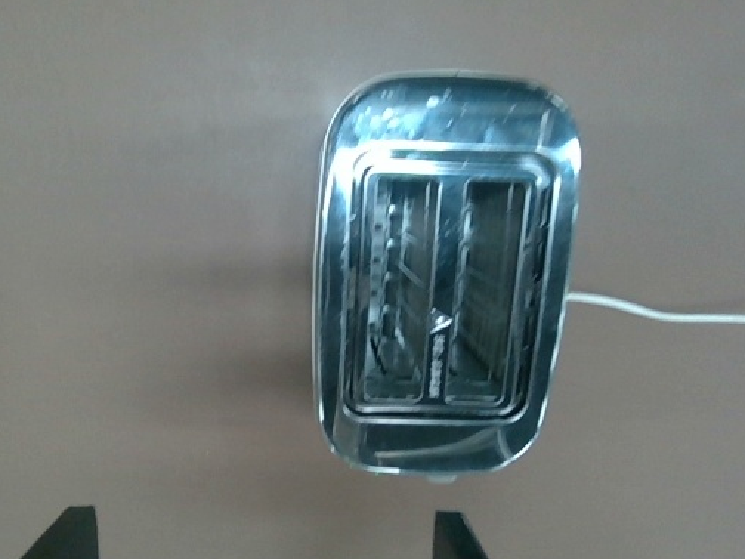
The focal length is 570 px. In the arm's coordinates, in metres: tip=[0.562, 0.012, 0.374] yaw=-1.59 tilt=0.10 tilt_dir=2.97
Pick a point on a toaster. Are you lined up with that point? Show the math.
Toaster: pixel (445, 277)
Where the gripper would land: (298, 294)
Offset right in the picture ≈ 0.094 m
Offset up in the picture ≈ 0.042 m
Picture right, in the arm's axes = (cos(yaw), sin(yaw)) = (cos(-1.59), sin(-1.59)) = (-0.019, -1.000)
Picture up, in the arm's axes = (-sin(yaw), cos(yaw)) = (1.000, -0.019)
Move = offset right × picture right + offset up × picture up = 0.094 × (-0.019, -1.000) + 0.042 × (1.000, -0.019) = (0.040, -0.095) m
Target = tip + move = (0.562, 0.012) + (0.040, -0.095) = (0.602, -0.083) m
Length of the move = √(0.040² + (-0.095)²) = 0.103 m
Lined up (within 0.02 m)? 0.103 ≥ 0.02, so no
